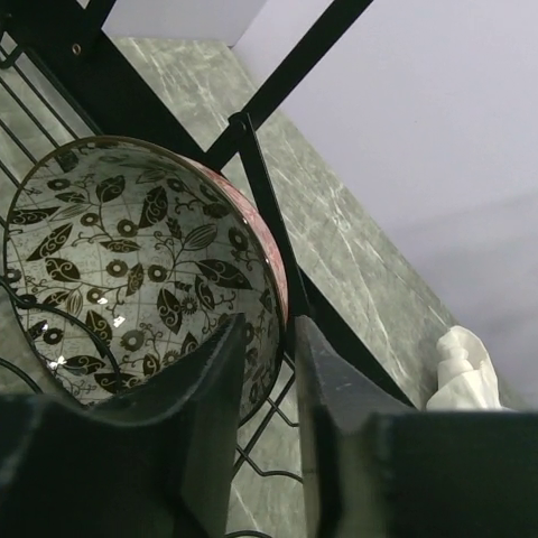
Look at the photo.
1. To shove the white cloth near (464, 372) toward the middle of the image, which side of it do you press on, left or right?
right
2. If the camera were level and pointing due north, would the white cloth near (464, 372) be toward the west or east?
east
